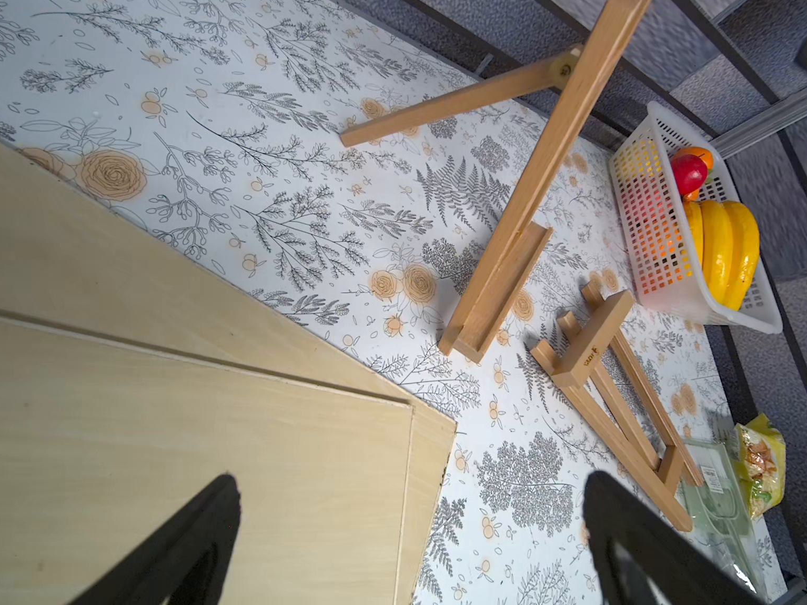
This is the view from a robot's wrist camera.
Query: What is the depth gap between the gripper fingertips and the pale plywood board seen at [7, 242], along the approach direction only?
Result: 0.137 m.
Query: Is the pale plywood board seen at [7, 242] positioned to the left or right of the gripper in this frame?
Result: Left.
